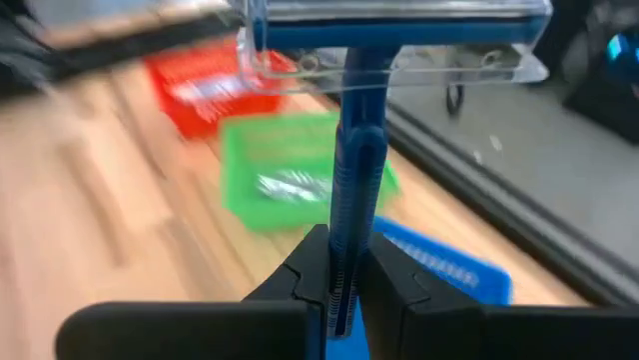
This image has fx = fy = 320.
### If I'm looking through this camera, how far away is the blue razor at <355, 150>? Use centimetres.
Close to 7.2 centimetres.

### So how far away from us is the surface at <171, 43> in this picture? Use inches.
Looks like 20.4 inches.

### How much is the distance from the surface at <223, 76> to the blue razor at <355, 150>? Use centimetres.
Approximately 41.9 centimetres.

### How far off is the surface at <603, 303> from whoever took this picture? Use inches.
I'd estimate 10.7 inches.

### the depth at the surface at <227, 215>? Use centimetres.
32.5 centimetres, roughly.

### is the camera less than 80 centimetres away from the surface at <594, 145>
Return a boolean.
False

